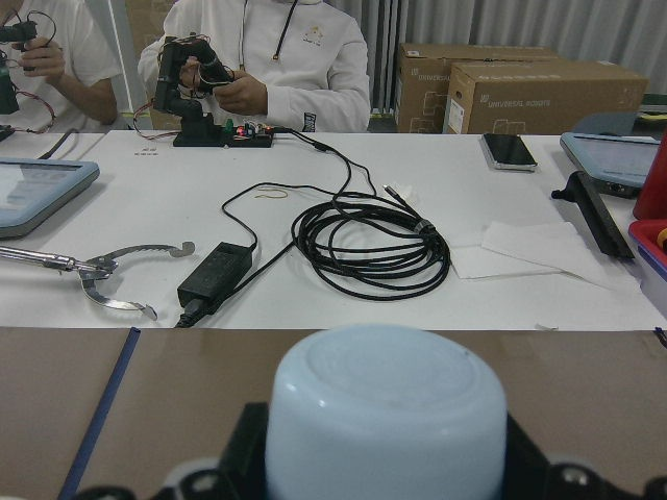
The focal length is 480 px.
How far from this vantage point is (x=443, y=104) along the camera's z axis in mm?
2846

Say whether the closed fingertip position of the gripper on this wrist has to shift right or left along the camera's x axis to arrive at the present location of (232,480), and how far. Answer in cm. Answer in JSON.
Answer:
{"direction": "left", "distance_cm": 3.5}

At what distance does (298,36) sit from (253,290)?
2.837ft

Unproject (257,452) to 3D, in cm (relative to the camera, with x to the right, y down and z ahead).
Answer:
(-2.1, 5.4, 13.0)

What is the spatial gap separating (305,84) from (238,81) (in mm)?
195

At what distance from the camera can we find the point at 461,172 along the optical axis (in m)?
0.897

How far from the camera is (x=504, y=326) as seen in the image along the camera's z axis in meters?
0.564

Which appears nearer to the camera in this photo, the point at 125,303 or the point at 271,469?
the point at 271,469

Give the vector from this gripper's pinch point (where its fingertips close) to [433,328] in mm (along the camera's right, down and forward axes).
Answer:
(100, 33, 399)

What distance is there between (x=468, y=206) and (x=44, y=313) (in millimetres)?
617

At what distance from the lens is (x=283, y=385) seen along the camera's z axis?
11.1cm

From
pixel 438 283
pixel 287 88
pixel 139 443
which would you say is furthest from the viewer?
pixel 287 88

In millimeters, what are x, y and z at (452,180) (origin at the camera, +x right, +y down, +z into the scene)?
(210, -124, 868)

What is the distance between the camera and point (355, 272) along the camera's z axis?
0.631 metres

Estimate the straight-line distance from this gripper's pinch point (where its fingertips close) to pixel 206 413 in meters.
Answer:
0.246

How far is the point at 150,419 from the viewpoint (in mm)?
365

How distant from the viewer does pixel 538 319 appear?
574mm

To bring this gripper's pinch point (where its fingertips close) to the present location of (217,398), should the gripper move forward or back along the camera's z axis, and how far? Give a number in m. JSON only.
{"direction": "forward", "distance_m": 0.221}

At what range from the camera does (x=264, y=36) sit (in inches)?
48.31

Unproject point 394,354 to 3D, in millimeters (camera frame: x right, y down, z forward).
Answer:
(15, 27, 123)

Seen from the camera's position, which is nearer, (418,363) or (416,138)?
(418,363)

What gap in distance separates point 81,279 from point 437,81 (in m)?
2.560

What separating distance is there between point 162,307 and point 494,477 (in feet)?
1.721

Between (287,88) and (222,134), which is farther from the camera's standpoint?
(287,88)

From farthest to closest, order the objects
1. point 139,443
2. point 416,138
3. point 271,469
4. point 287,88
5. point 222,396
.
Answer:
point 287,88 → point 416,138 → point 222,396 → point 139,443 → point 271,469

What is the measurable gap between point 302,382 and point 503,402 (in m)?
0.049

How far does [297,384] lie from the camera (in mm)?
109
